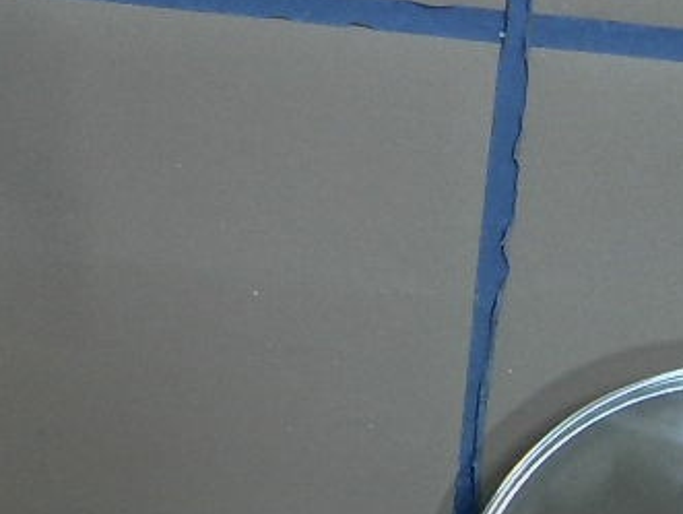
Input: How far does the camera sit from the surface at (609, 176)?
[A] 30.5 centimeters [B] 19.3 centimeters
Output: A
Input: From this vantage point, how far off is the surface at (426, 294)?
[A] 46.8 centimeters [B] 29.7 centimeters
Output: B
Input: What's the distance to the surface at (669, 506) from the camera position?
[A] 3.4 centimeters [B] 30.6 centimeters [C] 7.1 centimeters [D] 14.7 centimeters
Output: B
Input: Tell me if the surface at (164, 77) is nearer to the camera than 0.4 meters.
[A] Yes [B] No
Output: A
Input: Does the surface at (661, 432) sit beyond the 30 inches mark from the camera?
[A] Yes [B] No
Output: B
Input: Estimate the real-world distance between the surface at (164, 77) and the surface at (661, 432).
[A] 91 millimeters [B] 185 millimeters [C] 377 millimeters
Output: B
